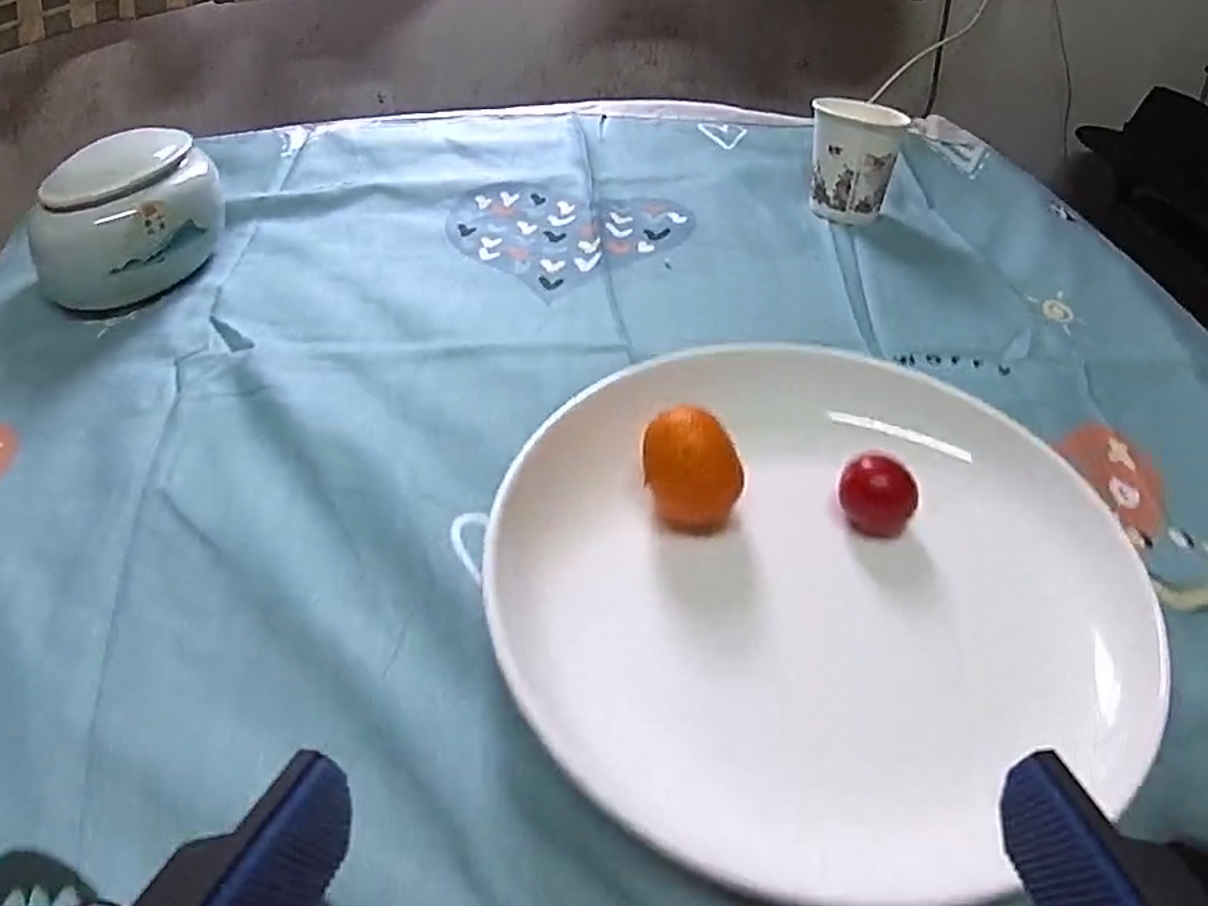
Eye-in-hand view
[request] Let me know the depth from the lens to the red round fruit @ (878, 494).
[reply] 31.8 centimetres.
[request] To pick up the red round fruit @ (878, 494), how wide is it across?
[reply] 3.5 centimetres.
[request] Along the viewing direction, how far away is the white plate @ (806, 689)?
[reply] 27.8 centimetres.
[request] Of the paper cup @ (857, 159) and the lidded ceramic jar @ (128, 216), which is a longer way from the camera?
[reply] The paper cup.
